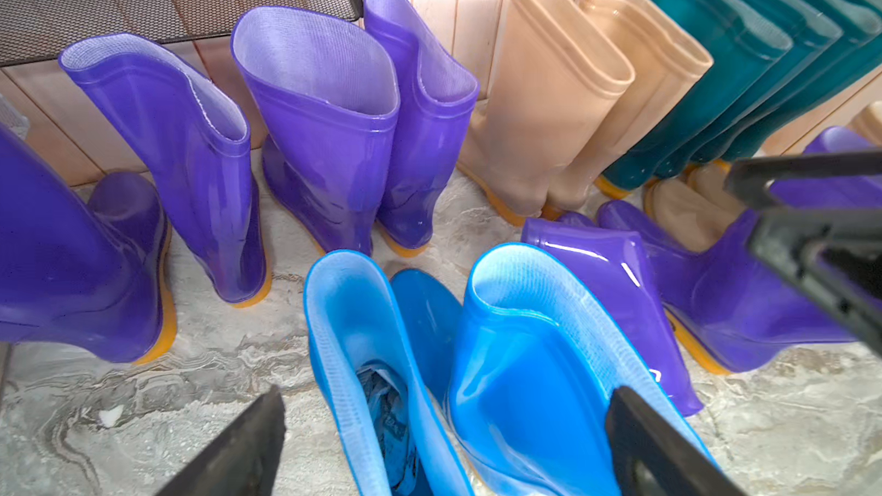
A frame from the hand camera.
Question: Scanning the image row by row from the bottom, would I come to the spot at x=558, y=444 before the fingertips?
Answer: yes

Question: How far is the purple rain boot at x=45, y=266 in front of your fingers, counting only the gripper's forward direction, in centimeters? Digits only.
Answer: 16.1

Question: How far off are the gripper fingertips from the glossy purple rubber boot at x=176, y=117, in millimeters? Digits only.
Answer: 318

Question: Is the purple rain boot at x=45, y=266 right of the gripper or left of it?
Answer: left

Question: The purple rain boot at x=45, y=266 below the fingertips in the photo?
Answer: no

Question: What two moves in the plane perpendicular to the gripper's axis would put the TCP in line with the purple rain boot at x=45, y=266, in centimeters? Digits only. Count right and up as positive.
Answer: [-30.0, -8.0]

